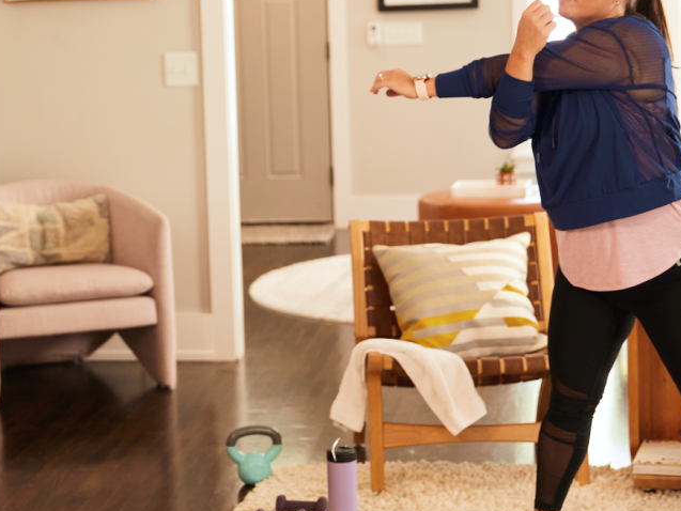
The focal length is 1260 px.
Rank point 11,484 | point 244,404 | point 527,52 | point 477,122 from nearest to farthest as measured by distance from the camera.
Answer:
point 527,52, point 11,484, point 244,404, point 477,122

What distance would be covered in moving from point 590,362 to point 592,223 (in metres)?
0.33

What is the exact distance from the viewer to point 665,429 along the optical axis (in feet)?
11.9

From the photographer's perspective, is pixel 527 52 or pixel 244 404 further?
pixel 244 404

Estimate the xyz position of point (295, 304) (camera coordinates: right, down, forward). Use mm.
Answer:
(-214, 229, 5949)

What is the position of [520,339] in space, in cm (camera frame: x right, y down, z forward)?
(50, 23, 359)

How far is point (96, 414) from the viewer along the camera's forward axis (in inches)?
170

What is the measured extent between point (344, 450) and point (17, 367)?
2.21 meters

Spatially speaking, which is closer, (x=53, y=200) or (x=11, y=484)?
(x=11, y=484)

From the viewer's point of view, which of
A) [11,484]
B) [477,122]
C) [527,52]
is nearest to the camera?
[527,52]

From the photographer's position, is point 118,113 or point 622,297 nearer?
point 622,297

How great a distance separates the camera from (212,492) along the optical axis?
355cm

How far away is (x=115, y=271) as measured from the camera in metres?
4.58

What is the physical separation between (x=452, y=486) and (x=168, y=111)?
209 cm

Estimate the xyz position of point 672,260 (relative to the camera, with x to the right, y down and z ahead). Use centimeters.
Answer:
(67, 1, 261)

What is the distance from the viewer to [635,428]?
3.63 meters

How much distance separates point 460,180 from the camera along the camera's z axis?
7791 millimetres

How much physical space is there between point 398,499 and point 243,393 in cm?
124

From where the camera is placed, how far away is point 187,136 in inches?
194

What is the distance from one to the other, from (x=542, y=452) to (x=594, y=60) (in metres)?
0.90

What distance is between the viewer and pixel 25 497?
352 centimetres

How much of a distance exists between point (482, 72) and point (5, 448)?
2.10 m

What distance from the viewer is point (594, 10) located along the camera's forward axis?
2.66 m
